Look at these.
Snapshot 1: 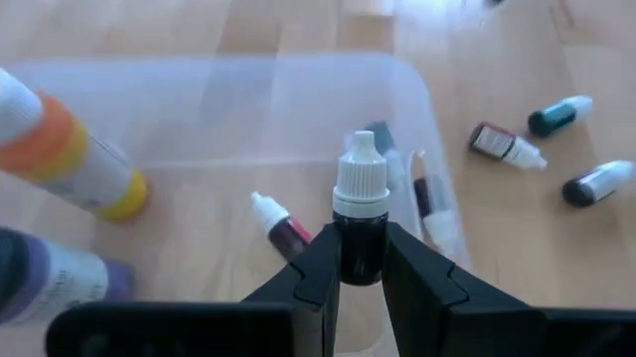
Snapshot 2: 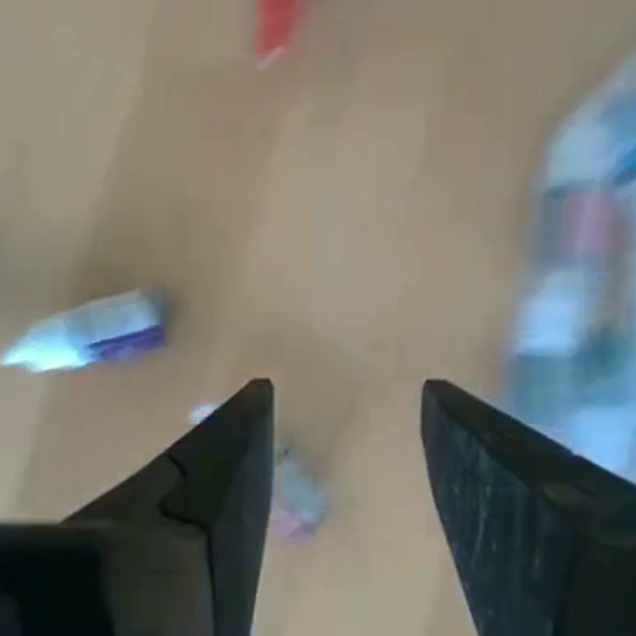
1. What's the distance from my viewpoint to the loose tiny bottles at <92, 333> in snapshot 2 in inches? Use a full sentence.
Seen from the camera, the loose tiny bottles at <92, 333> in snapshot 2 lies at a depth of 6.3 in.
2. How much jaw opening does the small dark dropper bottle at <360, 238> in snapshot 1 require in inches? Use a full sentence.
The width of the small dark dropper bottle at <360, 238> in snapshot 1 is 0.6 in.
